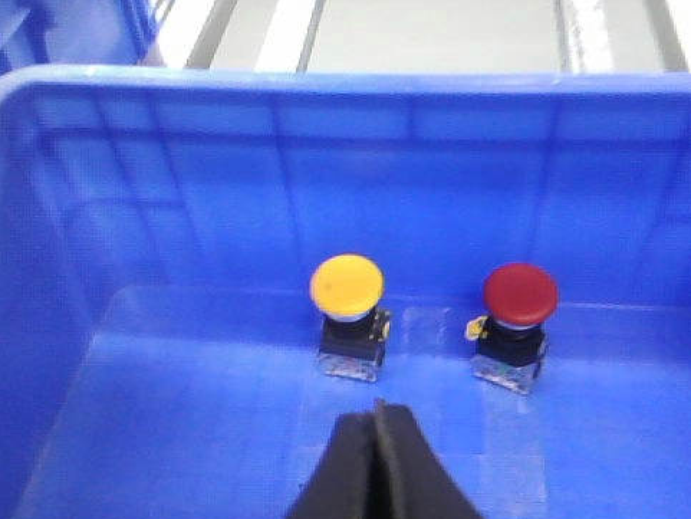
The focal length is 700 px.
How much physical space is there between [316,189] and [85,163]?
0.414 ft

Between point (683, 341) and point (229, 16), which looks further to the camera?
point (229, 16)

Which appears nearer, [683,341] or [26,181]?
[26,181]

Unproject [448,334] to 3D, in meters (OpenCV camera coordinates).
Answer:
(0.062, 0.045, 0.419)

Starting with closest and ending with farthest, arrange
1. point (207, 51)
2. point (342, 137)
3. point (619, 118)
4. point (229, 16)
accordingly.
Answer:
point (619, 118)
point (342, 137)
point (207, 51)
point (229, 16)

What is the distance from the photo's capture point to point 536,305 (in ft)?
1.116

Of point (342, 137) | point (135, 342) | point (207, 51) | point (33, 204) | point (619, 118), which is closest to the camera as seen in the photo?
point (619, 118)

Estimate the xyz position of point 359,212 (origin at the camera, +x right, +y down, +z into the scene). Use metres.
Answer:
(0.008, -0.026, 0.388)

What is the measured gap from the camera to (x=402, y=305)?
0.436m

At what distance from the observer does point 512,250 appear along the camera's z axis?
0.396 m

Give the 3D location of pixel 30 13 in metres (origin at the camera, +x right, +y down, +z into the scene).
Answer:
(-0.202, -0.158, 0.467)

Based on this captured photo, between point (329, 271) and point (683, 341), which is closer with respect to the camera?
point (329, 271)

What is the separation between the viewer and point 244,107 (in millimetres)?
345

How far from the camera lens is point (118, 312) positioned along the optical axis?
450mm

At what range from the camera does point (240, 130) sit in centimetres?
35.6

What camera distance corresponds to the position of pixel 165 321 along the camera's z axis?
44.3cm

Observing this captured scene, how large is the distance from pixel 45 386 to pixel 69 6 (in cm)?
26.9

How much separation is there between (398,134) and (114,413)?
222 mm

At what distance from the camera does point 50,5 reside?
18.63 inches

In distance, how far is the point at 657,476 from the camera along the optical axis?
0.348 meters

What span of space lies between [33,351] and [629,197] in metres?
0.320

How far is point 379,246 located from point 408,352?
0.065m

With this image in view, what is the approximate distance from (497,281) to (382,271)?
9.0 cm
